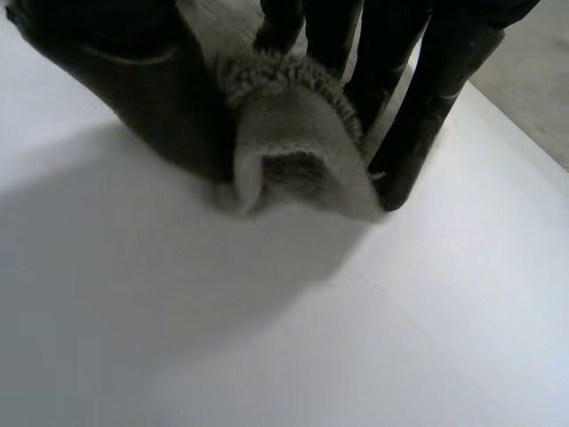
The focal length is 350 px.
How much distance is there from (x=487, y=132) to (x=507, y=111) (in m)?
0.175

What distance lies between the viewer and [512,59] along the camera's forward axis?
520mm

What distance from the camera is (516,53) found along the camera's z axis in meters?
0.515

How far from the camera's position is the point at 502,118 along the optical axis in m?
0.525

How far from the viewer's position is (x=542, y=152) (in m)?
0.533

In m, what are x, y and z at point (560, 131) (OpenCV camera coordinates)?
(0.425, -0.121, 0.528)

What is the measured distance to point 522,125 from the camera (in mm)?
551

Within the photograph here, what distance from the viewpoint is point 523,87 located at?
0.529m

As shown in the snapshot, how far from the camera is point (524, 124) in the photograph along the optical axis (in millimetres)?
549

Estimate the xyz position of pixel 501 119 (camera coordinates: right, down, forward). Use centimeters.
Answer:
(32.9, -13.6, 51.8)

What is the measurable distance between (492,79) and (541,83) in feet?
0.215

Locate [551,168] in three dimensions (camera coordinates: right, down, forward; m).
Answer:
(0.380, -0.059, 0.488)

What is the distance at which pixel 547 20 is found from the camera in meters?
0.483

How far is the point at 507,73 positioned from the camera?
0.531 metres
